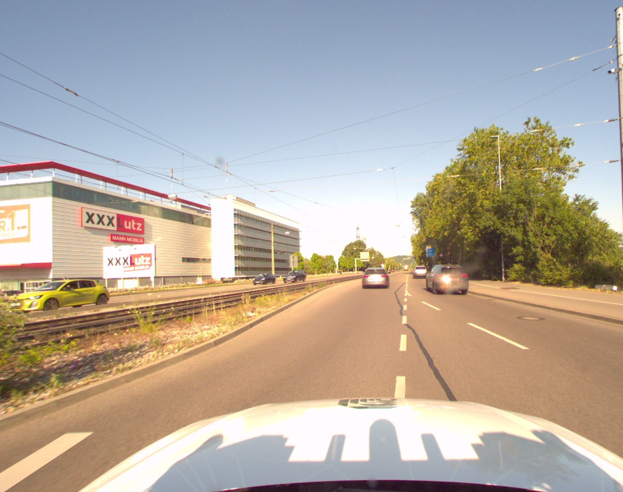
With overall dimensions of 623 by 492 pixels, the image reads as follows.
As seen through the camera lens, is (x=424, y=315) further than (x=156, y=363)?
Yes

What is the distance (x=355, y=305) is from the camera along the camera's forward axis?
1376 cm

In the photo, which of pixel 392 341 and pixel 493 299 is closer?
pixel 392 341

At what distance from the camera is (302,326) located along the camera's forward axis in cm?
919

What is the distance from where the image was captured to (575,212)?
2507cm

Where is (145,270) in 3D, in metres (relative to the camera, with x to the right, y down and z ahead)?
(-21.16, 3.33, 50.56)

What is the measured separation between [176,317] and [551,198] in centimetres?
2554

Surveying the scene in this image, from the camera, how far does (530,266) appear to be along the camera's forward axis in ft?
80.5

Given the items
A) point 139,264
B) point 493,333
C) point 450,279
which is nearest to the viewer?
point 493,333

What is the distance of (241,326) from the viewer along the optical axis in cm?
868

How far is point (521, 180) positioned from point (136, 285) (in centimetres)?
4754

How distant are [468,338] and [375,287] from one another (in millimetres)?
18092

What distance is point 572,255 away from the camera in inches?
738

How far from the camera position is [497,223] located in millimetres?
25235

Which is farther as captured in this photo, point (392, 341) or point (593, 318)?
point (593, 318)

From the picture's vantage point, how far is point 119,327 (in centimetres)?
1284

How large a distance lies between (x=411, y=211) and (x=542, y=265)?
43265 mm

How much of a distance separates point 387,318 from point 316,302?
214 inches

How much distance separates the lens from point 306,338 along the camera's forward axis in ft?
25.1

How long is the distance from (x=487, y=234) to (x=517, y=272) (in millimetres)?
6433

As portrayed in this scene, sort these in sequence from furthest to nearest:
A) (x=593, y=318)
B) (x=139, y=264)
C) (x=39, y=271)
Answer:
(x=39, y=271) > (x=139, y=264) > (x=593, y=318)

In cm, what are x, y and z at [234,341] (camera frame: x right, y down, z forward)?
(-152, 195, 761)

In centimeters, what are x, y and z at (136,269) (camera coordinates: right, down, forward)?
(-2254, 320, 5112)
